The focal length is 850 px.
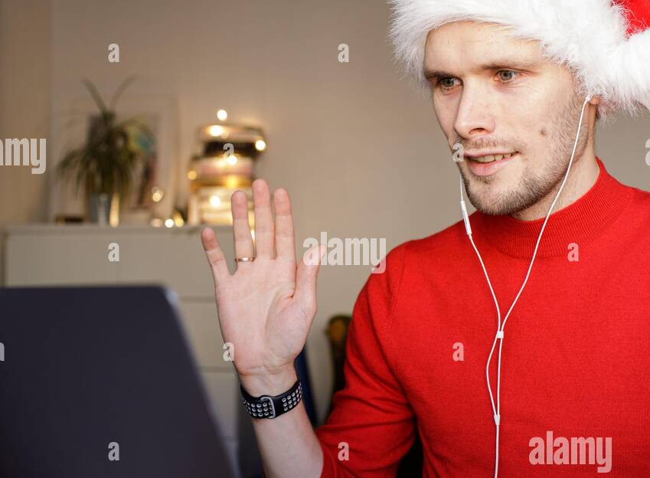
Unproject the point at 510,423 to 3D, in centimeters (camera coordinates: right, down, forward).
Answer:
(27, 27, 120)

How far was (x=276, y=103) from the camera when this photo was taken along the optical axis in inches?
145

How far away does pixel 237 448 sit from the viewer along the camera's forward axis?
9.99 ft

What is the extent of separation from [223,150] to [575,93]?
2.38 metres

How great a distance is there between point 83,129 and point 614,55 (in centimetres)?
282

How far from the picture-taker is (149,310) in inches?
21.0

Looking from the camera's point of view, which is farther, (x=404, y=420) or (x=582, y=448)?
(x=404, y=420)

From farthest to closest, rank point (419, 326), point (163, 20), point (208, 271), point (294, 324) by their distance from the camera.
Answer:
point (163, 20) > point (208, 271) > point (419, 326) > point (294, 324)

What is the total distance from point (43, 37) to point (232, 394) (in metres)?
1.83

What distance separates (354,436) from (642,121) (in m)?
2.54

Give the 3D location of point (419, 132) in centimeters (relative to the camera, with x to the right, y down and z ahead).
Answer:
(40, -44, 360)

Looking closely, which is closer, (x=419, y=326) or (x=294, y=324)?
(x=294, y=324)

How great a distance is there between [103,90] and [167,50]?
33cm

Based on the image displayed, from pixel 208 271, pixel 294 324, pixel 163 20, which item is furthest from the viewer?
pixel 163 20

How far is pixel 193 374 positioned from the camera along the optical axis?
21.1 inches

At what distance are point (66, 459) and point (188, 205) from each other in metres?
2.98

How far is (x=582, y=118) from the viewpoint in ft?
4.24

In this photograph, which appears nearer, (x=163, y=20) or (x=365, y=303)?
(x=365, y=303)

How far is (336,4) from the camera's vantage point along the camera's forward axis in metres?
3.68

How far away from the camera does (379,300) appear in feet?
4.63

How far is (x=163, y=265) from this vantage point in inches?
122

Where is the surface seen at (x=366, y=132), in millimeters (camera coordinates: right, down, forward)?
(177, -453, 3643)

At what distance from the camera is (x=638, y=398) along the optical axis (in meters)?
1.15
